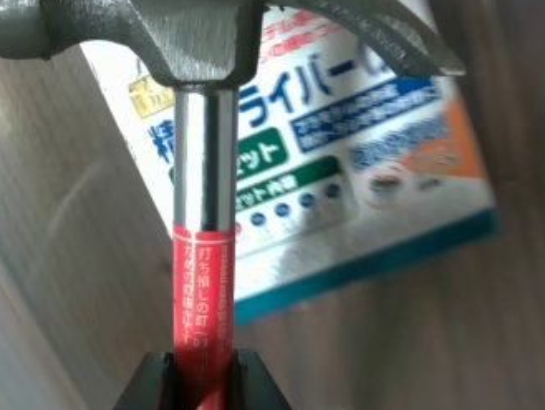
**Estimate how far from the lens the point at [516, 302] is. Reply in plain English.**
The camera's distance to the point at [516, 302] comes out to 17.8cm.

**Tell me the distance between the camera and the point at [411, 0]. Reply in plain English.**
Measured from the camera, the point at [411, 0] is 12.1cm away.

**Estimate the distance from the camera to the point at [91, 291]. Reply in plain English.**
Looking through the camera, the point at [91, 291] is about 16.4cm away.

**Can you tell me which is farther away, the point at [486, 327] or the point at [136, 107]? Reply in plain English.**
Out of the point at [486, 327] and the point at [136, 107], the one further from the camera is the point at [486, 327].

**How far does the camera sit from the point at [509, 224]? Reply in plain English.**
Seen from the camera, the point at [509, 224] lies at a depth of 17.0cm.

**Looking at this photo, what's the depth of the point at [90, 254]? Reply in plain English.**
The point at [90, 254] is at a depth of 16.1cm.

